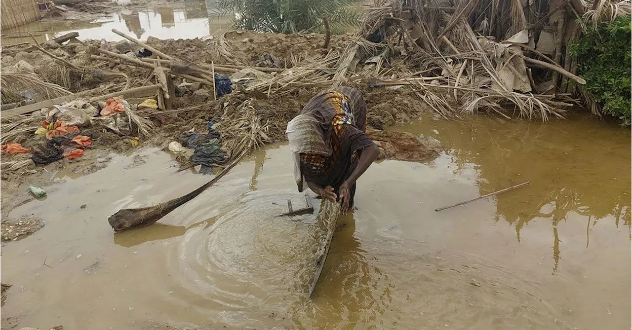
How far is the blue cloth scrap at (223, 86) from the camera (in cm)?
638.7
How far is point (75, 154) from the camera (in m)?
4.965
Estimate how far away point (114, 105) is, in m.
5.797
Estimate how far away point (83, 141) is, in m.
5.223
